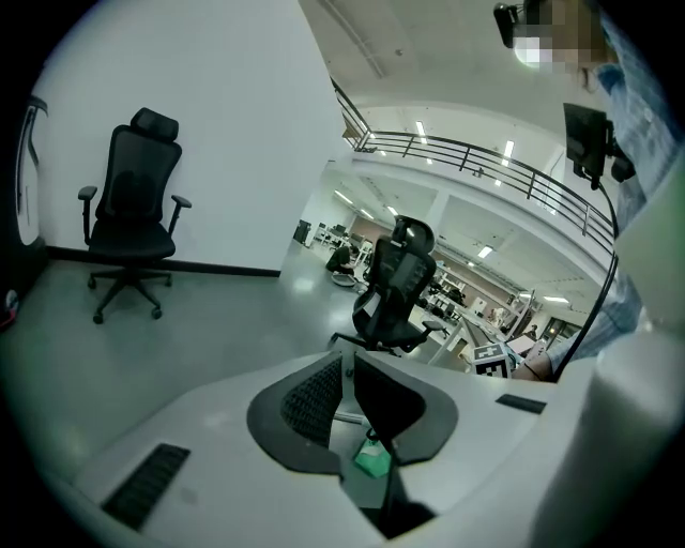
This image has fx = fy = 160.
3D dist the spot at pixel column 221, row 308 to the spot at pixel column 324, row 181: 4.35 metres
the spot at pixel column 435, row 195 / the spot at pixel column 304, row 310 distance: 3.07 metres
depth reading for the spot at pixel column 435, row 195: 2.72 metres
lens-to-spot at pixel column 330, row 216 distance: 5.11 metres
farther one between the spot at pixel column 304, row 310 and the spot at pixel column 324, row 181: the spot at pixel column 324, row 181
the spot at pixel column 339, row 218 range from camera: 5.38 metres
